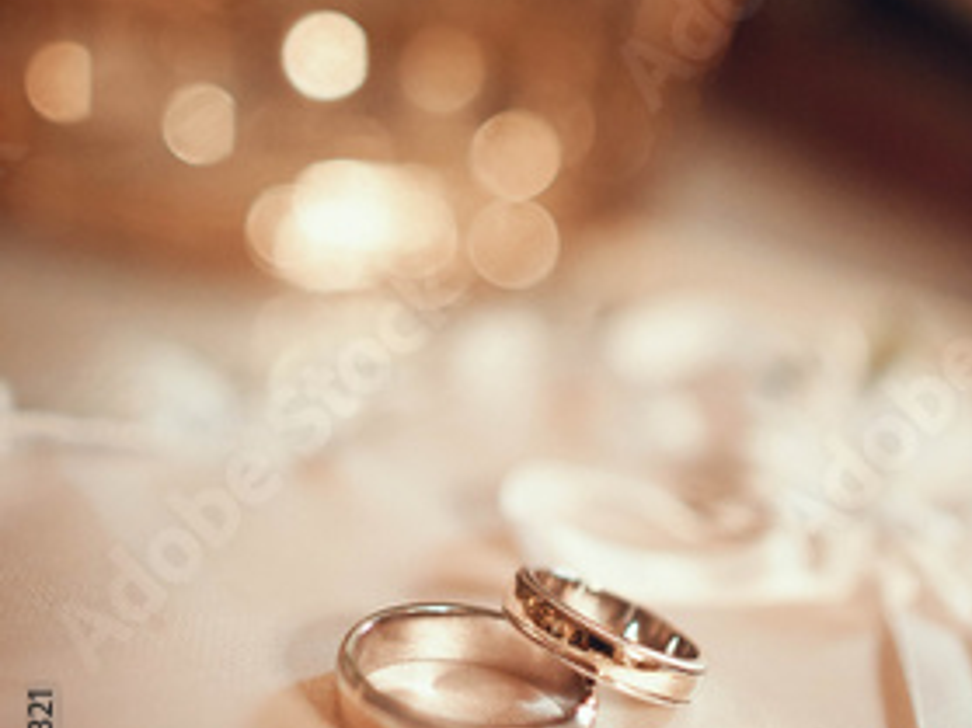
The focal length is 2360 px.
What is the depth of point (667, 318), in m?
0.272
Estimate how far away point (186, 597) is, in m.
0.211
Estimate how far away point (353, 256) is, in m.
0.276
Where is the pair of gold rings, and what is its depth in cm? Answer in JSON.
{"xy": [503, 677], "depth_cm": 20.6}
